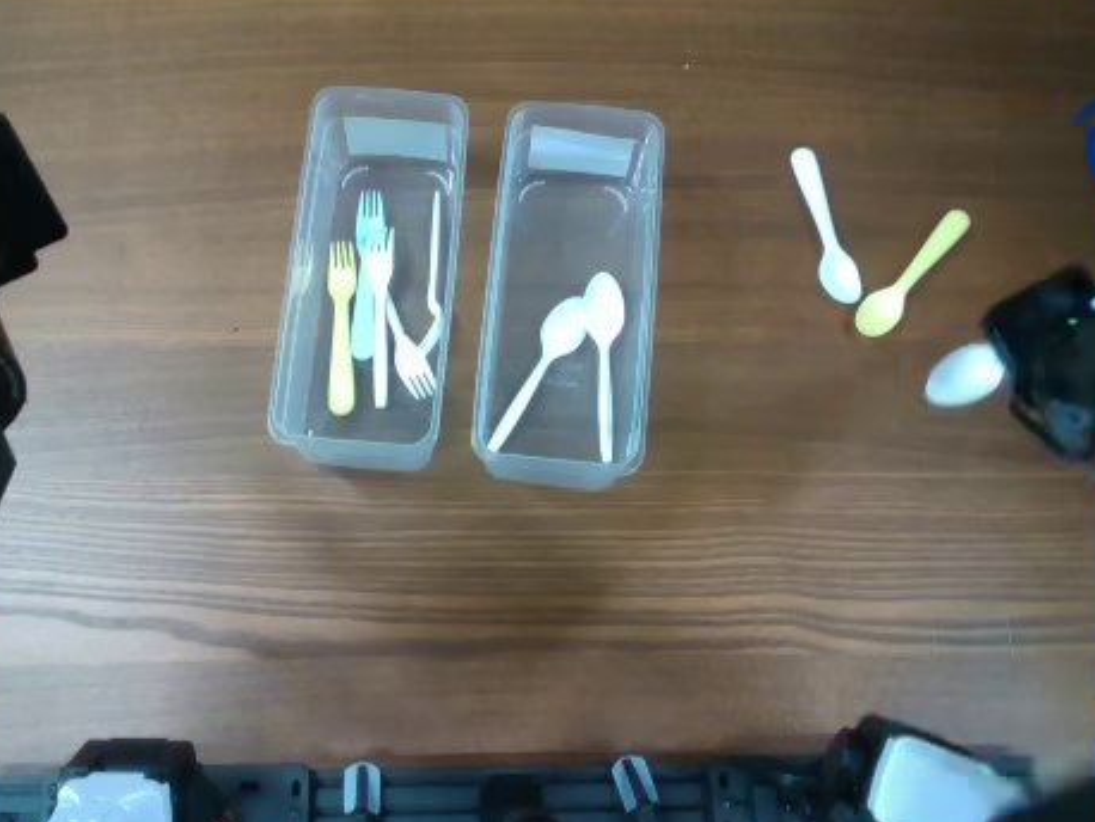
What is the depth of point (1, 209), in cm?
50.9
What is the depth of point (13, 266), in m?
0.529
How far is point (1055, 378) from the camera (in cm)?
64.9
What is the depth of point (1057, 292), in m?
0.683
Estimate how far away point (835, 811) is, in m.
0.741
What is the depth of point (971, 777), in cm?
58.4
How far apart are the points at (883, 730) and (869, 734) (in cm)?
2.4
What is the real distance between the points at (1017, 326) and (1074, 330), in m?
0.052
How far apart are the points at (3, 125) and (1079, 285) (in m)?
0.625
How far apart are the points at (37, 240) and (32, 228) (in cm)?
0.7
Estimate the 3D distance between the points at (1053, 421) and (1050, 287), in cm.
8.5
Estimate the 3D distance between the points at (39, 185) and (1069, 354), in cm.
56.6
